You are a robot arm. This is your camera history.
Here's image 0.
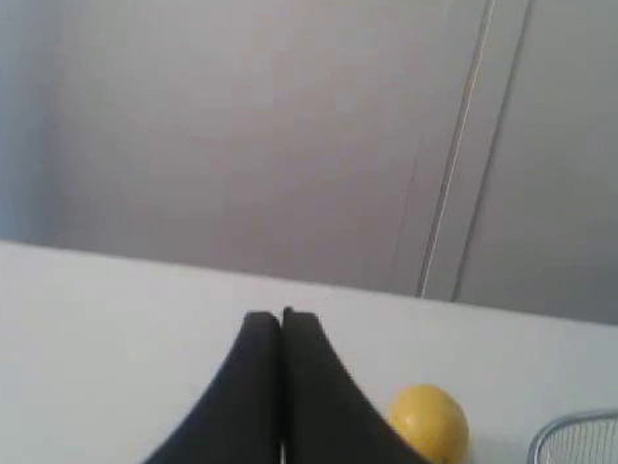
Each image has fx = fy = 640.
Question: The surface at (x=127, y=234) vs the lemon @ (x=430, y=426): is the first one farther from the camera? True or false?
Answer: True.

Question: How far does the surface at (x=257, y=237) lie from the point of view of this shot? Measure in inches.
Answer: 42.1

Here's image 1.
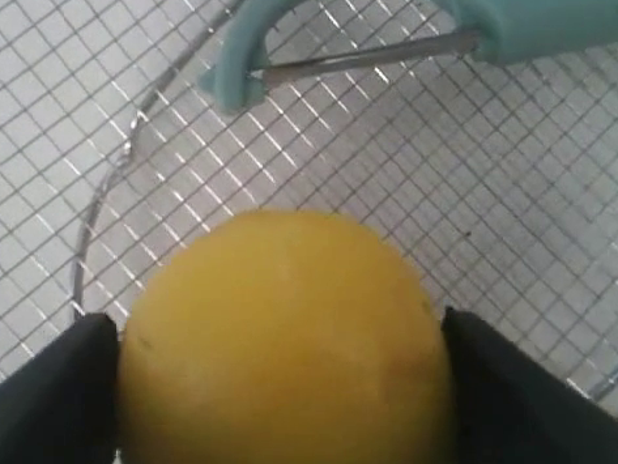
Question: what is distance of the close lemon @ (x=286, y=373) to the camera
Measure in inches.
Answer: 3.6

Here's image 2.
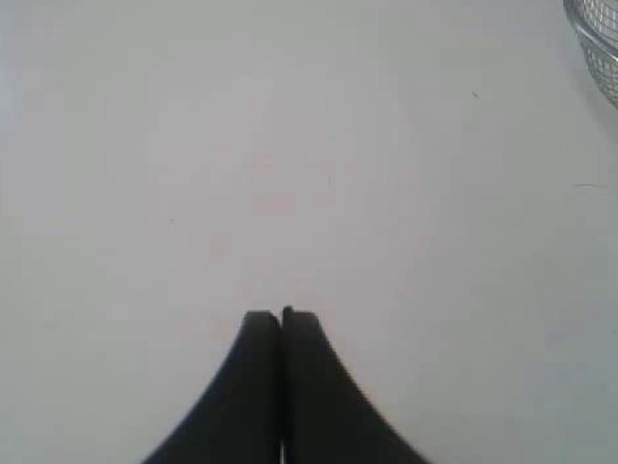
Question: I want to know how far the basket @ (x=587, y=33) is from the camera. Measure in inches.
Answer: 13.3

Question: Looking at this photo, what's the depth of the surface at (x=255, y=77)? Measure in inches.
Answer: 17.0

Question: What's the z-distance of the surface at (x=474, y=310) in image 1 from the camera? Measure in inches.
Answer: 6.1

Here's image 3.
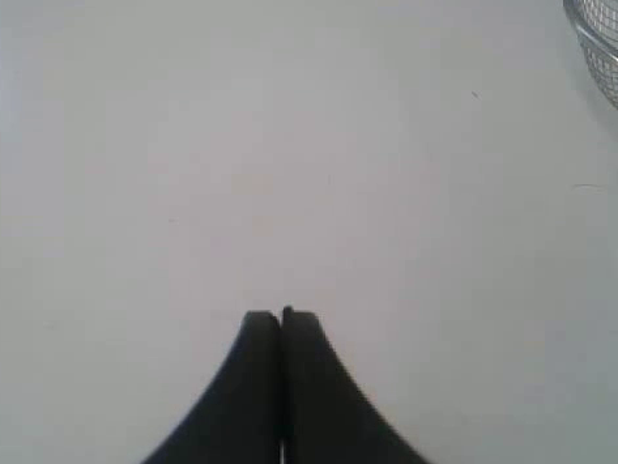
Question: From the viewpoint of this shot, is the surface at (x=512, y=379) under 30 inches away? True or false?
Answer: True.

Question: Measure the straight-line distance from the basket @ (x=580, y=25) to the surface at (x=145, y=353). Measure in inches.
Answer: 10.8

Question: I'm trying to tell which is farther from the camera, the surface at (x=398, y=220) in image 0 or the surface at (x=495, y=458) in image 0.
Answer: surface at (x=398, y=220) in image 0

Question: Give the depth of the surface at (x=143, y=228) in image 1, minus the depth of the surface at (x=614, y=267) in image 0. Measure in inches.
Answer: -37.4

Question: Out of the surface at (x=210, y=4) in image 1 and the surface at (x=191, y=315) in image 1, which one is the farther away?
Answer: surface at (x=210, y=4) in image 1

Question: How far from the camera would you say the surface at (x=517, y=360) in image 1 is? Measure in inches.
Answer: 3.9

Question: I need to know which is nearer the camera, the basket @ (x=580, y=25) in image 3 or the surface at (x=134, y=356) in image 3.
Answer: surface at (x=134, y=356) in image 3

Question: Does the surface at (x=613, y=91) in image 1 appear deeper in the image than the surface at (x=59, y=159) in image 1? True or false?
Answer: True.

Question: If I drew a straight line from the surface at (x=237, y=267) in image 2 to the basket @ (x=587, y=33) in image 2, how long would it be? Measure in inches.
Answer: 8.6

